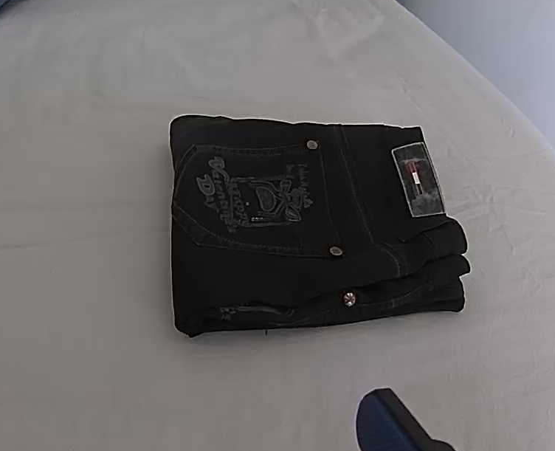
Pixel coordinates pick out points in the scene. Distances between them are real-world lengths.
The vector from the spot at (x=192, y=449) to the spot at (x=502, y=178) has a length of 45 cm.
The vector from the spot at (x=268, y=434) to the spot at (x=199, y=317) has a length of 9 cm.
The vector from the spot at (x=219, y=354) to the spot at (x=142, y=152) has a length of 26 cm.
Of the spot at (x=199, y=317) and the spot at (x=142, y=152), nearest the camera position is the spot at (x=199, y=317).
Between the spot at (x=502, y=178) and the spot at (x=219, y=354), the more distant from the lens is the spot at (x=502, y=178).
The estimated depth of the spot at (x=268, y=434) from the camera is 27 cm.
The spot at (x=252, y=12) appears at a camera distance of 83 cm.
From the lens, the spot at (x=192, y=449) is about 25 cm away.
